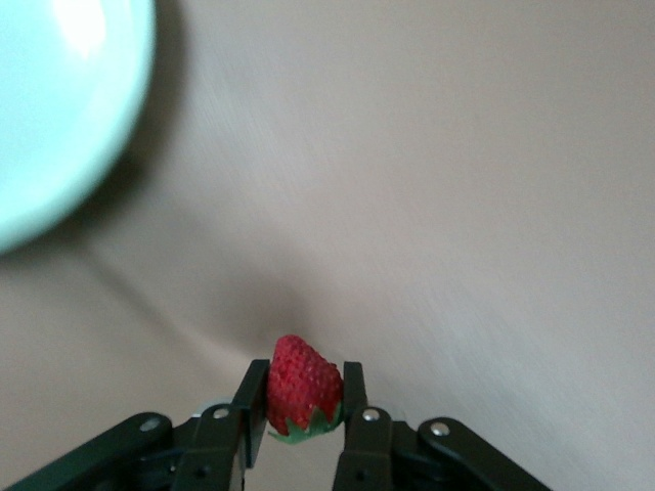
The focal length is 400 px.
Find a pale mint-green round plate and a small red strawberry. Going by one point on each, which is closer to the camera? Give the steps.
Pale mint-green round plate: pixel (76, 56), depth ~ 17.0 cm
Small red strawberry: pixel (305, 384), depth ~ 13.3 cm
Comparison: 13.3 < 17.0
Closer: small red strawberry
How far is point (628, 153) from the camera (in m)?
0.191
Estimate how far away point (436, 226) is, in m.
0.189
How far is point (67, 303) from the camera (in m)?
0.183
